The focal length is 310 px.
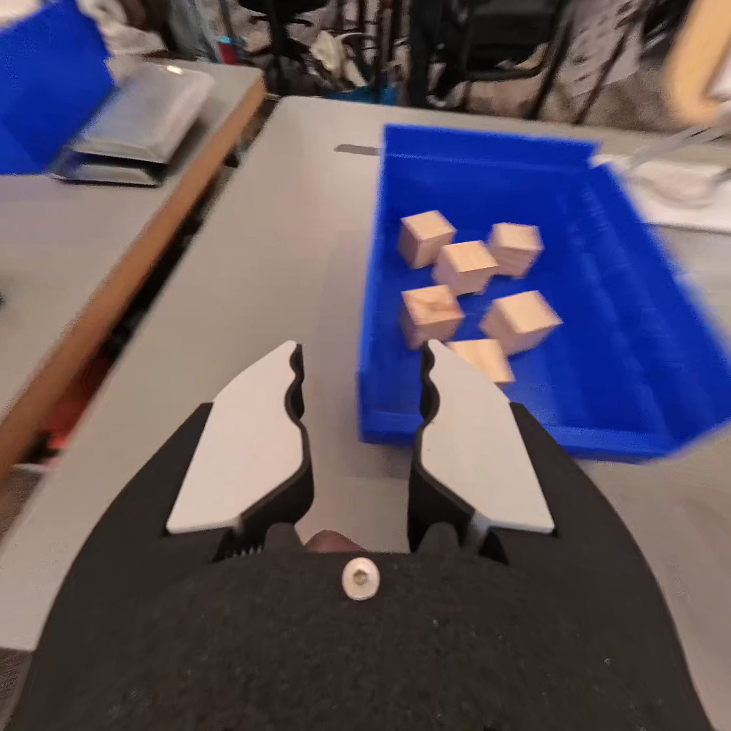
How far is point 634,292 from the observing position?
236 millimetres

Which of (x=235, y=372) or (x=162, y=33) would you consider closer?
(x=235, y=372)

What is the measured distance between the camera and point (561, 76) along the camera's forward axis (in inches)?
99.52

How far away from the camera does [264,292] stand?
12.43 inches

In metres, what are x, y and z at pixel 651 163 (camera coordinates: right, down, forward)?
(0.449, -0.317, 0.481)

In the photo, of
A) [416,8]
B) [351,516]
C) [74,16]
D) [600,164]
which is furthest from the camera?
[416,8]

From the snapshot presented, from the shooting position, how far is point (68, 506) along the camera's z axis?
207 millimetres

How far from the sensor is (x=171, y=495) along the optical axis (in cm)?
6.6

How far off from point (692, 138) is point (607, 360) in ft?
1.141

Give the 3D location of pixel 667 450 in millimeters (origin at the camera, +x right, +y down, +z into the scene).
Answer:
(190, 53, 192)

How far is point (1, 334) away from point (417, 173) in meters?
0.394

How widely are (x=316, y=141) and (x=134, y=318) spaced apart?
0.379 m

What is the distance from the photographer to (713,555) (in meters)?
0.216

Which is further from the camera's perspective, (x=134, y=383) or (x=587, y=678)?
(x=134, y=383)

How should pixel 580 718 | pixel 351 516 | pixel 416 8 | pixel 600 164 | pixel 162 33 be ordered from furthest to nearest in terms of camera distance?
pixel 416 8
pixel 162 33
pixel 600 164
pixel 351 516
pixel 580 718

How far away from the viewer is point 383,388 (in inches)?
10.44

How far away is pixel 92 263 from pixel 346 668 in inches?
14.84

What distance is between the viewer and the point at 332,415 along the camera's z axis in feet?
0.826

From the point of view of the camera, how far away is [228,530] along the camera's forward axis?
2.37 inches

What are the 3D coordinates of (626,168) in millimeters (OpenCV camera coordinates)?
(399, -301, 470)

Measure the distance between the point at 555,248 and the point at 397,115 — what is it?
0.407 meters

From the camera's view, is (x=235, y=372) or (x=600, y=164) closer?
(x=235, y=372)

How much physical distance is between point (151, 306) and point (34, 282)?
0.086m

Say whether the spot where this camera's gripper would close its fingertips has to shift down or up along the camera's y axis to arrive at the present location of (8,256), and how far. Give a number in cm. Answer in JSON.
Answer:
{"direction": "up", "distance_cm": 9.2}

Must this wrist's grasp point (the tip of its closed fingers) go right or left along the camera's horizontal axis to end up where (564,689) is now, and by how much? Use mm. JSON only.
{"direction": "right", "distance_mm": 26}

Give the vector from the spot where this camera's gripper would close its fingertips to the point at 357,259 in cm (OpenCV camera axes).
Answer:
(-0.8, -11.1, 20.5)

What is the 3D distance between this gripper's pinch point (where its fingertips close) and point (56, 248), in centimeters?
34.6
